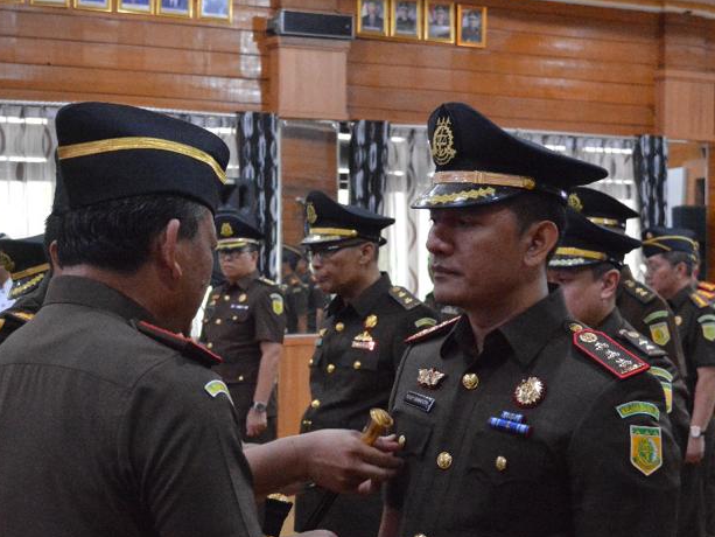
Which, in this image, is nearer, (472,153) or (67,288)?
(67,288)

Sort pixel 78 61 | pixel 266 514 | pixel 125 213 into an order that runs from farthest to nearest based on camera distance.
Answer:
pixel 78 61
pixel 266 514
pixel 125 213

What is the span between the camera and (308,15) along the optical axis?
31.4ft

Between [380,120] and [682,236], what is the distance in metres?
4.01

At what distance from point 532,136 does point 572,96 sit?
68 centimetres

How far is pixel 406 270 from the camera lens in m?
10.1

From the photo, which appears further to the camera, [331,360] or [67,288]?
[331,360]

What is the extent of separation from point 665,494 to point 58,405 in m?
0.95

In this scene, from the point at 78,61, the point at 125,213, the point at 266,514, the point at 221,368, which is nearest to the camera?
the point at 125,213

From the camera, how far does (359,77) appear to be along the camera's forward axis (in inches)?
397

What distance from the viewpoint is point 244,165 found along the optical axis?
9.36 m

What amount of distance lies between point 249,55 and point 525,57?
2702 mm

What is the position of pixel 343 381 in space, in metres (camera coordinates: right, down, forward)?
(-0.05, 0.40, 4.27)

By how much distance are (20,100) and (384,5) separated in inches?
127

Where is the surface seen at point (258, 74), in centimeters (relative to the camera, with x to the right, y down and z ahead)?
(-80, -157, 969)

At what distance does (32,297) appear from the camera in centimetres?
341

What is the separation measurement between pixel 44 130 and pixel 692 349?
504 cm

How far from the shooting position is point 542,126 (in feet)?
36.1

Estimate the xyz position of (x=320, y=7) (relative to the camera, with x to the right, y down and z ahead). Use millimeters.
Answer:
(-304, -2105, 9750)

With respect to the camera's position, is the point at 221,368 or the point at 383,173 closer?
the point at 221,368

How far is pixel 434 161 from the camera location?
2252 millimetres

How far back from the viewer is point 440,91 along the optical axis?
10.5m

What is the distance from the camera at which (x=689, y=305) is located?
6.10 m
